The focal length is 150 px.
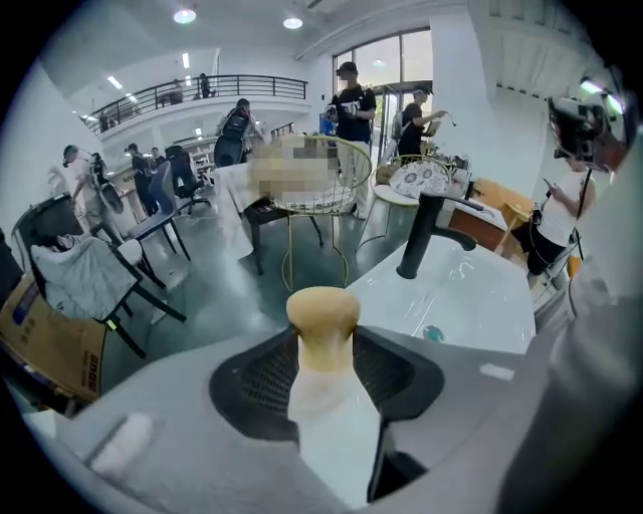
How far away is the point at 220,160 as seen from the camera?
136.1cm

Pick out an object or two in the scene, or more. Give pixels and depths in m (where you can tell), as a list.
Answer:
- gold wire chair [333,202]
- black tap [426,234]: 0.243 m
- round drain [433,334]: 0.305 m
- white sink [492,302]

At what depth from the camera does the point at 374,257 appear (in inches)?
44.77

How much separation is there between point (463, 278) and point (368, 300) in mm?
374

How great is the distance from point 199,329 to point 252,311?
0.333m

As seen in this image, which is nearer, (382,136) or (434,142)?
(434,142)

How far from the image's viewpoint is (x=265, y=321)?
721mm

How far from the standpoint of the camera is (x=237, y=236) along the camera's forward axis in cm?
70.2

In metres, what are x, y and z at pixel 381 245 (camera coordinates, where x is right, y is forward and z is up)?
(0.494, 1.261, 0.064)

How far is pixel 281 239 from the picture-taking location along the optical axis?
4.329 ft

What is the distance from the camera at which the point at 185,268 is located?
100.4 centimetres

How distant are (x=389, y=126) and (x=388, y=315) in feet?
15.139

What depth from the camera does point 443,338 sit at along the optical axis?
29.1 centimetres

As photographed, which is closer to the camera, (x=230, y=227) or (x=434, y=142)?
(x=230, y=227)

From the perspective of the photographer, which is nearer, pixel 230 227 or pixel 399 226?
pixel 230 227

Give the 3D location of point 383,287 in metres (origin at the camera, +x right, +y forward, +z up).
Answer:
(0.117, 0.284, -0.069)

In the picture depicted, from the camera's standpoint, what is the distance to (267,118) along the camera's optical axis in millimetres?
4079

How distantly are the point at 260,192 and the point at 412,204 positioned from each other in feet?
2.753
